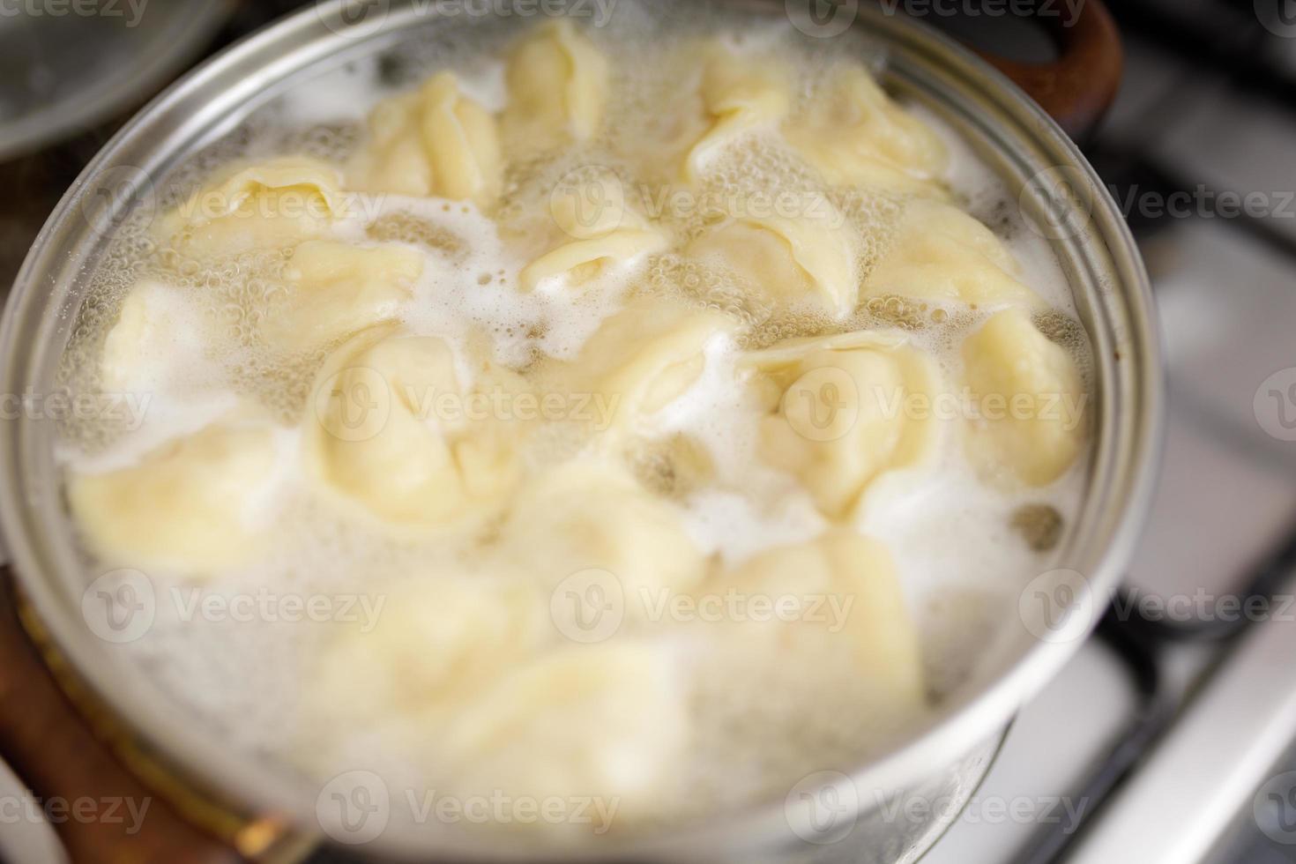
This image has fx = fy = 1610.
The dumpling at x=576, y=729 is approximately 4.6 cm in width.
